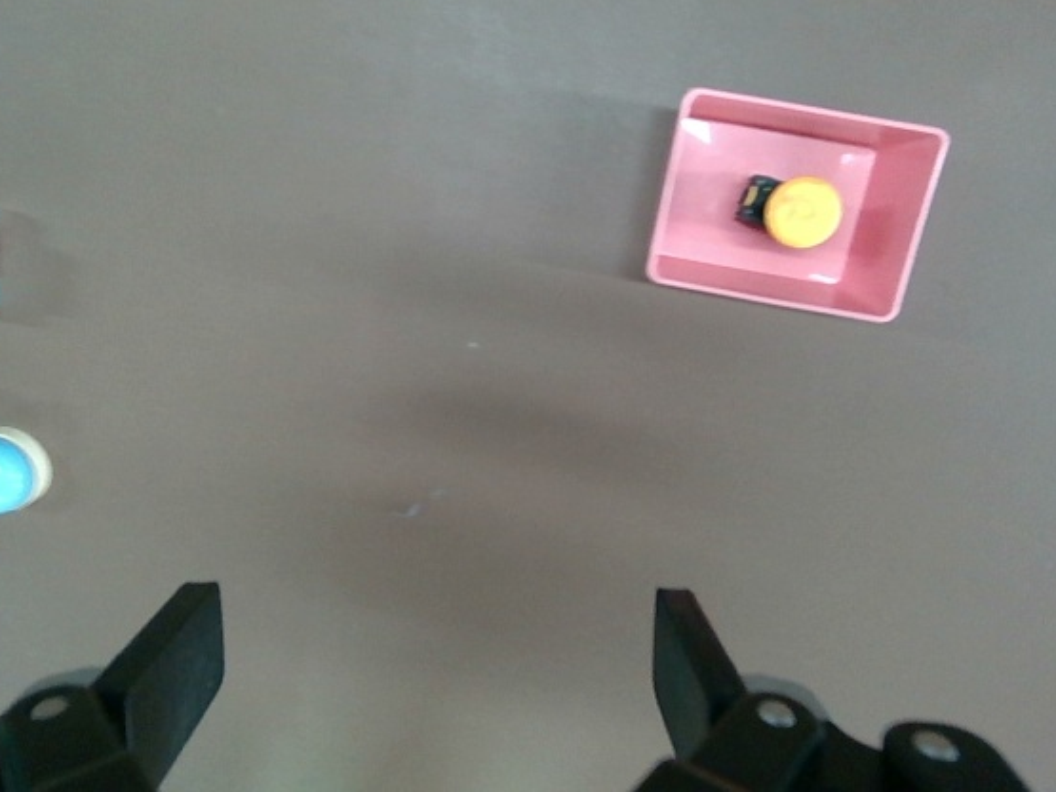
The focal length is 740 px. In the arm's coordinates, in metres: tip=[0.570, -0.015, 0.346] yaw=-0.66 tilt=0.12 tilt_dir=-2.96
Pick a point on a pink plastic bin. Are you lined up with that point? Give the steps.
Pink plastic bin: pixel (689, 202)
Where the gripper would land: (515, 318)
Offset right in the picture: about 0.114 m
Offset up in the picture: about 0.078 m
Picture right, in the arm's axes = (cos(yaw), sin(yaw)) = (cos(-0.66), sin(-0.66)) = (0.790, -0.613)
Picture up, in the arm's axes = (-sin(yaw), cos(yaw)) = (0.613, 0.790)
Move = offset right * picture right + offset up * picture up = 0.114 * (0.790, -0.613) + 0.078 * (0.613, 0.790) = (0.138, -0.008) m
Target = tip + move = (0.570, -0.015) + (0.138, -0.008) = (0.708, -0.023) m
Length of the move = sqrt(0.138^2 + (-0.008)^2) = 0.138 m
Lined up (within 0.02 m)? 0.138 >= 0.02, so no
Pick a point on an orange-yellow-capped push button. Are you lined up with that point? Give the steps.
Orange-yellow-capped push button: pixel (805, 216)
Where the gripper would land: (515, 318)
Offset right in the picture: about 0.162 m
Offset up in the picture: about 0.073 m
Picture right, in the arm's axes = (cos(yaw), sin(yaw)) = (cos(-0.66), sin(-0.66)) = (0.790, -0.613)
Picture up, in the arm's axes = (-sin(yaw), cos(yaw)) = (0.613, 0.790)
Move = offset right * picture right + offset up * picture up = 0.162 * (0.790, -0.613) + 0.073 * (0.613, 0.790) = (0.173, -0.042) m
Target = tip + move = (0.570, -0.015) + (0.173, -0.042) = (0.743, -0.057) m
Length of the move = sqrt(0.173^2 + (-0.042)^2) = 0.178 m
Lined up (within 0.02 m)? 0.178 >= 0.02, so no
